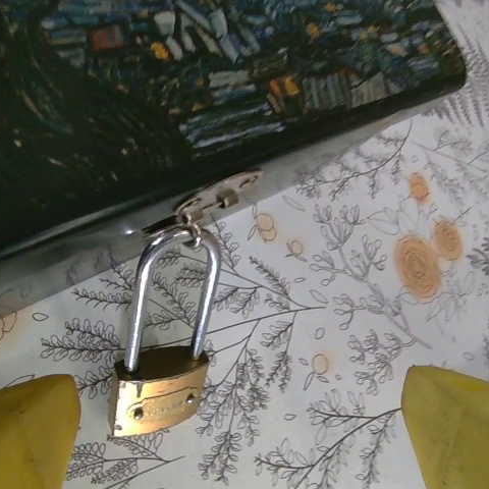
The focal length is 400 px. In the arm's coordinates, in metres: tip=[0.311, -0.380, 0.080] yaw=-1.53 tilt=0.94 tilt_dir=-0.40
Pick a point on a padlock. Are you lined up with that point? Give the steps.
Padlock: at (158, 393)
Where the gripper would land if lowered vertically: (181, 392)
Offset right in the picture: about -0.007 m
Offset up in the picture: about -0.001 m
Picture right, in the arm's axes = (cos(yaw), sin(yaw)) = (cos(-1.53), sin(-1.53)) = (0.041, -0.999)
Picture up, in the arm's axes = (-sin(yaw), cos(yaw)) = (0.999, 0.041)
Move = offset right * picture right + offset up * picture up = -0.007 * (0.041, -0.999) + (-0.001) * (0.999, 0.041) = (-0.001, 0.007) m
Goal = tip + move = (0.311, -0.380) + (-0.001, 0.007) = (0.310, -0.373) m
Length of the move = sqrt((-0.001)^2 + 0.007^2) = 0.007 m
Lined up (within 0.02 m)? 0.007 < 0.02, so yes
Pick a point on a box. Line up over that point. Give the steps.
Box: at (107, 102)
Where the gripper would land if lowered vertically: (181, 392)
Offset right in the picture: about -0.042 m
Offset up in the picture: about 0.047 m
Picture right, in the arm's axes = (cos(yaw), sin(yaw)) = (cos(-1.53), sin(-1.53)) = (0.041, -0.999)
Picture up, in the arm's axes = (-sin(yaw), cos(yaw)) = (0.999, 0.041)
Move = offset right * picture right + offset up * picture up = -0.042 * (0.041, -0.999) + 0.047 * (0.999, 0.041) = (0.045, 0.044) m
Goal = tip + move = (0.311, -0.380) + (0.045, 0.044) = (0.356, -0.336) m
Length of the move = sqrt(0.045^2 + 0.044^2) = 0.063 m
Lined up before moving (within 0.02 m)? 0.063 >= 0.02, so no
